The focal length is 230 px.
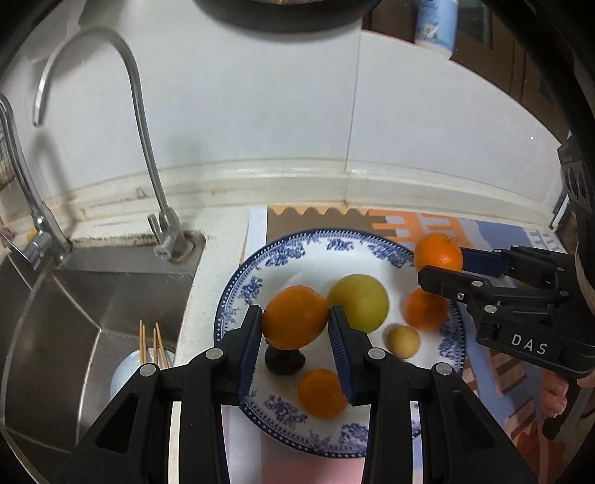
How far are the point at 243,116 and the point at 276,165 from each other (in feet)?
0.259

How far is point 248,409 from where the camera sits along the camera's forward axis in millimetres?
120

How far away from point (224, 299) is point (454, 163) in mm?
377

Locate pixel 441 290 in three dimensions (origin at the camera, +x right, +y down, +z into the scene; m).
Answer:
(0.093, 0.024, 0.122)

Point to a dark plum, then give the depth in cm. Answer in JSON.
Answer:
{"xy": [285, 361], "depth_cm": 14.1}

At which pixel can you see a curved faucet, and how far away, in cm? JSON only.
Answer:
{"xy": [149, 149], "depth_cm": 16.7}

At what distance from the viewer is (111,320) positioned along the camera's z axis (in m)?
0.185

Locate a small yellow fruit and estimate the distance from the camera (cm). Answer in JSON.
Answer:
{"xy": [404, 341], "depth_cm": 14.8}

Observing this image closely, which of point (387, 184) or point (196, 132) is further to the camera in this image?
point (387, 184)

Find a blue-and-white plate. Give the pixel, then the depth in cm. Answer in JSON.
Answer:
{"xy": [335, 238], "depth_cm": 24.2}

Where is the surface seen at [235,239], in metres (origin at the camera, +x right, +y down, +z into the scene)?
(-0.067, -0.015, 0.256)

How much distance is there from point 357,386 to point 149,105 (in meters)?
0.342

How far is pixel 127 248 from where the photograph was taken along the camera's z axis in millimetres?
260

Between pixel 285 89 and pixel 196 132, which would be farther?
pixel 196 132

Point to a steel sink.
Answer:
(74, 305)

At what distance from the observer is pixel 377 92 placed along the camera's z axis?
21.7 cm

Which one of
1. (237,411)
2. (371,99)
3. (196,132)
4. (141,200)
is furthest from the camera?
(141,200)

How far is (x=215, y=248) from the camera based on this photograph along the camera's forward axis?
248mm

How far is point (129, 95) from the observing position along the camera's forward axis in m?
0.185

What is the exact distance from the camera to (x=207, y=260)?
0.766ft

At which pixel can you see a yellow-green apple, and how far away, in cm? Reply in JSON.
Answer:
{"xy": [359, 302], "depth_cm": 14.7}

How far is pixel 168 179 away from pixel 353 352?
318mm

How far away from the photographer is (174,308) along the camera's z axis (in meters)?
0.203
